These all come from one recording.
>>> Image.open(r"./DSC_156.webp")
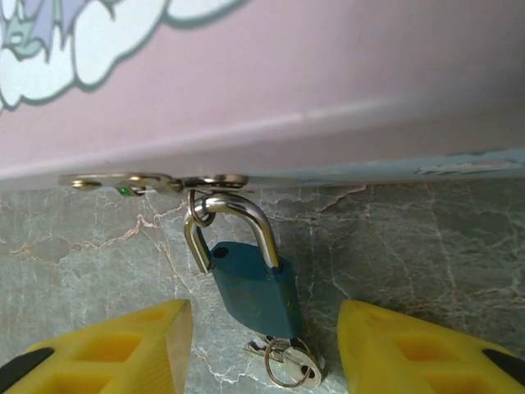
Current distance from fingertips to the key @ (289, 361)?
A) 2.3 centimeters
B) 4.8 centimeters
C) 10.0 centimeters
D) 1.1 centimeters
A) 2.3 centimeters
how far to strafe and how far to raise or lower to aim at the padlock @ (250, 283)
Left 0.4 centimeters; up 1.4 centimeters.
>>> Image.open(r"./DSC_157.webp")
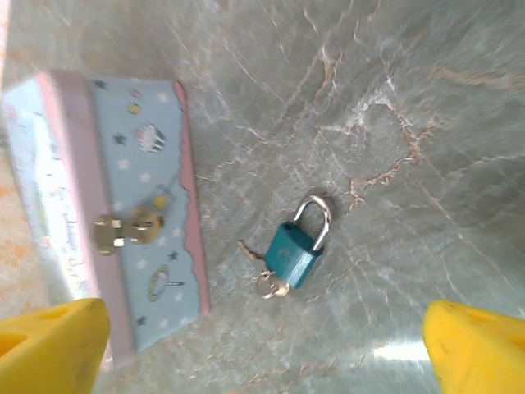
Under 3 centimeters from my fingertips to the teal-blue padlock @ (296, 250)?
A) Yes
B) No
B) No
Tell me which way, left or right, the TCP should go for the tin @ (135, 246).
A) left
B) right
A) left
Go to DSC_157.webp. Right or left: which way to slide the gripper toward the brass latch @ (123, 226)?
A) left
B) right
A) left
